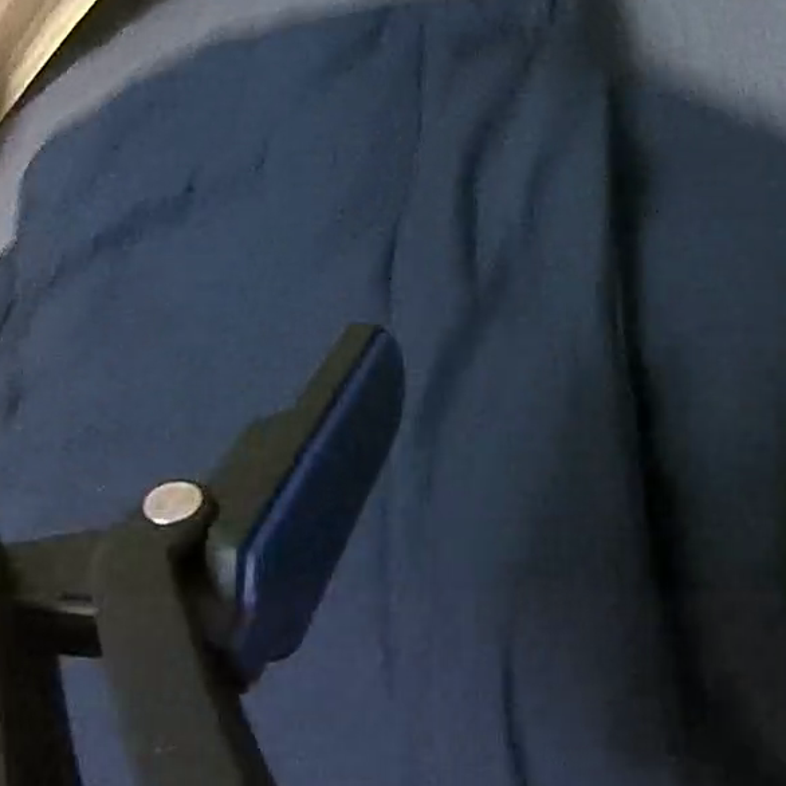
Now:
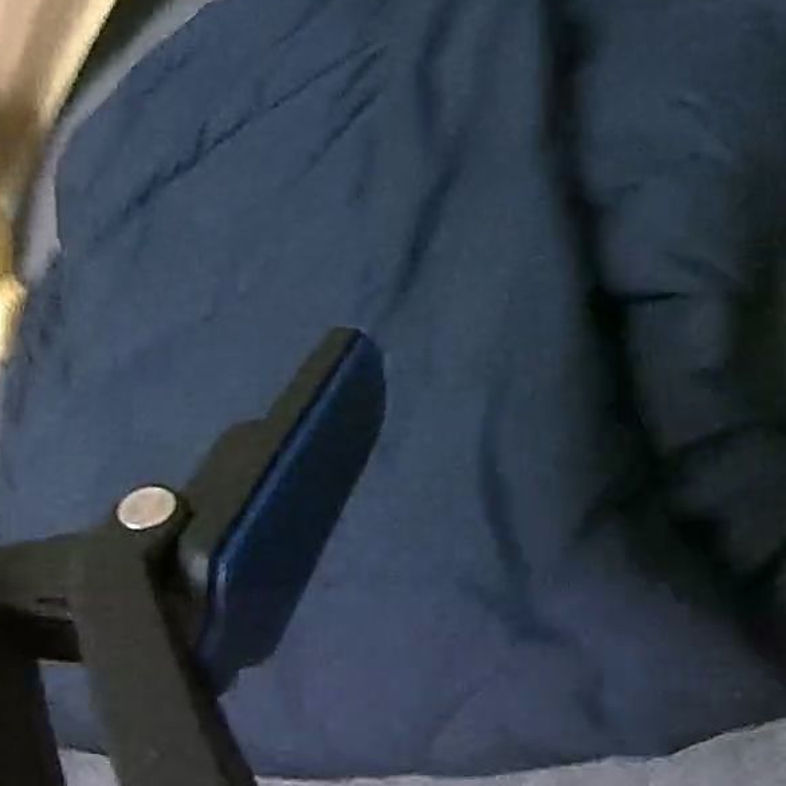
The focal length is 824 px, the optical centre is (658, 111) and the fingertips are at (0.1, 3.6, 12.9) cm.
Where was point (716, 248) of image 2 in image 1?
[771, 429]
